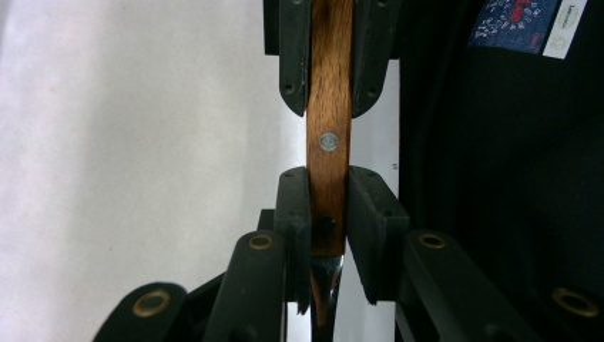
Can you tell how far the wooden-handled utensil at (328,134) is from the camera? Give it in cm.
8.6
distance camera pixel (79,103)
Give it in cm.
16.4
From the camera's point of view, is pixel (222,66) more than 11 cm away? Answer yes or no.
Yes
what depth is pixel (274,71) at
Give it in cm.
16.5
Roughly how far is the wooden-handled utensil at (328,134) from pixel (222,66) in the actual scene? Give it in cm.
10.5
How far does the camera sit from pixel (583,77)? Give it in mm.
183
